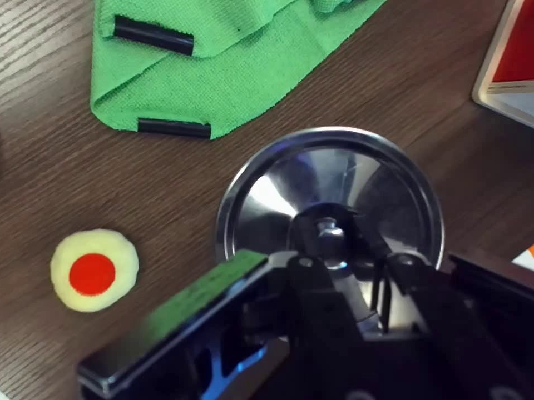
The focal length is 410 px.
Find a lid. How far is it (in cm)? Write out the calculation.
Pixel: (338, 165)
Opposite edges: (226, 193), (436, 196)
Span in the image = √((436 − 226)² + (196 − 193)²) = 210 px
Actual span ≈ 9.6 cm
Distance from the camera = focal length × actual span / span in the image = 410 × 9.6 / 210 = 18.7 cm
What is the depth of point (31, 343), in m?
0.29
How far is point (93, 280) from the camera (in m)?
0.27
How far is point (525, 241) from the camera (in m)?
0.39
